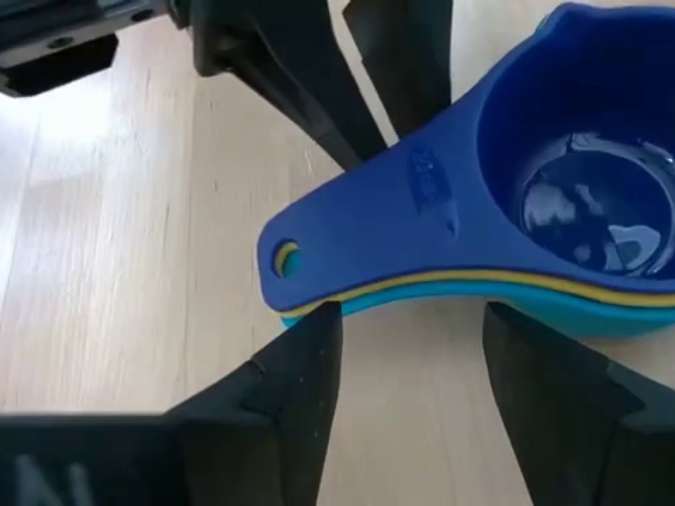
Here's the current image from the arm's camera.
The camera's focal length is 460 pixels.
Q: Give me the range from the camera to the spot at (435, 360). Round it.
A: Roughly 15 centimetres
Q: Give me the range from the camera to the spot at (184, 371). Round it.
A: Roughly 18 centimetres
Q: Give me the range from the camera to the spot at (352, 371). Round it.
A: Roughly 16 centimetres
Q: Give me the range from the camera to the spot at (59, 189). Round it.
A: Roughly 23 centimetres
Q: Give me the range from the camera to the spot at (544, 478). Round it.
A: Roughly 8 centimetres
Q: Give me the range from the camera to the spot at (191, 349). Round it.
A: Roughly 18 centimetres
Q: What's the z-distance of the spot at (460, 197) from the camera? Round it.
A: Roughly 10 centimetres
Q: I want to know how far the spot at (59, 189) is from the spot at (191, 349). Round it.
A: Roughly 12 centimetres
